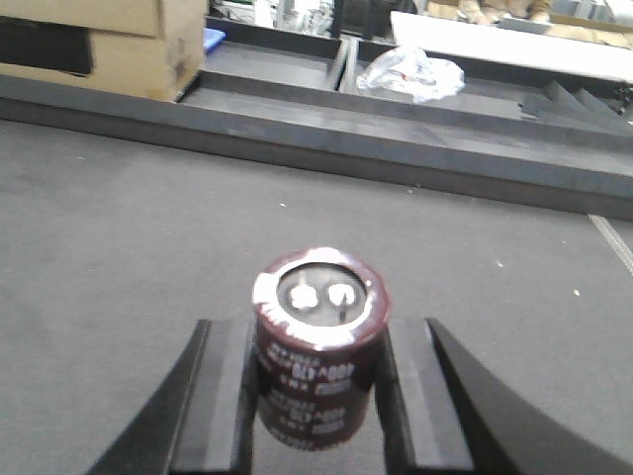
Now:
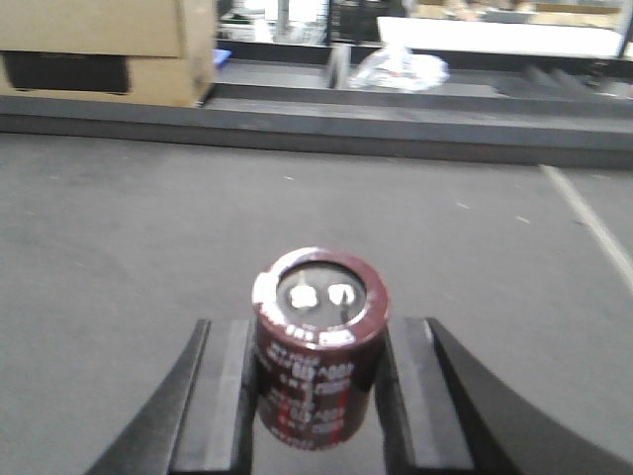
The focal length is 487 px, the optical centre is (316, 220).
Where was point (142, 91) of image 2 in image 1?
[108, 75]
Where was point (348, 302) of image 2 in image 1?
moved
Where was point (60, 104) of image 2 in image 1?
[3, 82]
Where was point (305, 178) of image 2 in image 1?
[303, 207]
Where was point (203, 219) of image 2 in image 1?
[167, 257]
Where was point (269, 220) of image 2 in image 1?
[255, 265]
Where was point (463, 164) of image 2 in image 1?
[495, 204]
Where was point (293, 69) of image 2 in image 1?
[293, 60]
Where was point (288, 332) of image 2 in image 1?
moved
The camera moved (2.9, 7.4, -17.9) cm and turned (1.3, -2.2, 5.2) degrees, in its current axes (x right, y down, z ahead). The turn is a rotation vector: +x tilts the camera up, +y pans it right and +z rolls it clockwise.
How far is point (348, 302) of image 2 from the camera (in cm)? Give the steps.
In image 1: it moved, so can't triangulate
Depth by eye ~ 11.4 cm
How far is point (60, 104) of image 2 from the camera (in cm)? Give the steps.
In image 1: (3, 82)
Lens distortion: small
Without the rotation = (3, 82) rotated by (-1.3, 2.2, -5.2) degrees = (20, 124)
Parallax in x = 20 - 60 = -40 px
Pixels from centre = 20 - 316 = -296 px
Depth = (focal length * move right - pixels from centre * move ahead) / parallax = (487 * 2.9 - (-296) * (-17.9)) / (-40) = (1412.3 - 5298.4) / (-40) = -3886.1 / (-40) = 97.2 cm
